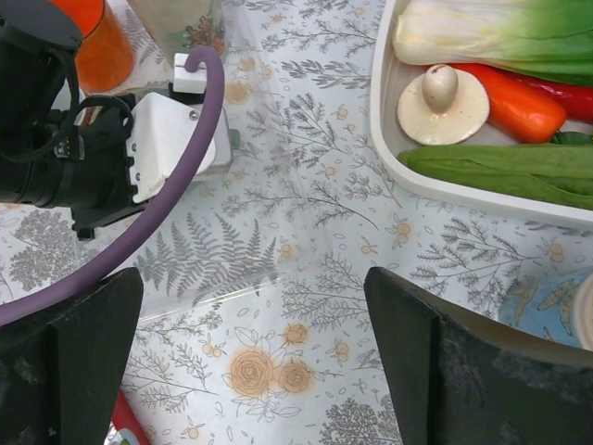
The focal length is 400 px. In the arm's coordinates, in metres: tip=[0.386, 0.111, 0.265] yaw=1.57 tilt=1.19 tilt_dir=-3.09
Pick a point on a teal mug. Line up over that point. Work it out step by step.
Teal mug: at (576, 308)
Where the gripper would land: (290, 324)
Offset right in the image ≈ 0.193 m
Offset up in the image ≈ -0.001 m
Image right, in the arm's axes = (cos(yaw), sin(yaw)) = (cos(1.57), sin(1.57)) = (0.001, 1.000)
Image up, in the arm's axes = (-sin(yaw), cos(yaw)) = (-1.000, 0.001)
Move = offset right × image right + offset up × image up = 0.193 × (0.001, 1.000) + (-0.001) × (-1.000, 0.001) = (0.001, 0.193) m
New position = tip + move = (0.386, 0.111) + (0.001, 0.193) = (0.387, 0.304) m
Length of the move = √(0.001² + 0.193²) = 0.193 m
Lined up before the move (within 0.02 m)? 0.193 ≥ 0.02, so no
